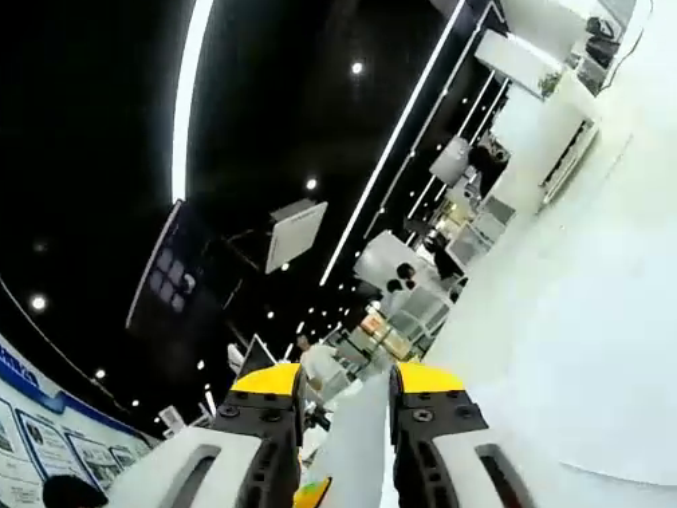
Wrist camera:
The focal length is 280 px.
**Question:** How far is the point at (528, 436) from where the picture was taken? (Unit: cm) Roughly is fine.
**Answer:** 15 cm

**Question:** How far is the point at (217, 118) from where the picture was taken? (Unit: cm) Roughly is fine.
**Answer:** 206 cm

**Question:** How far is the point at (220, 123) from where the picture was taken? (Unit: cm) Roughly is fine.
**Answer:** 212 cm

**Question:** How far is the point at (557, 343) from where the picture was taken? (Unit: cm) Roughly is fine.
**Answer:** 21 cm

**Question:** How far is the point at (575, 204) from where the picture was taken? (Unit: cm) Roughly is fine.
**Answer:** 38 cm

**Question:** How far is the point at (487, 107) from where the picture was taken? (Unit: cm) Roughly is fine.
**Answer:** 471 cm

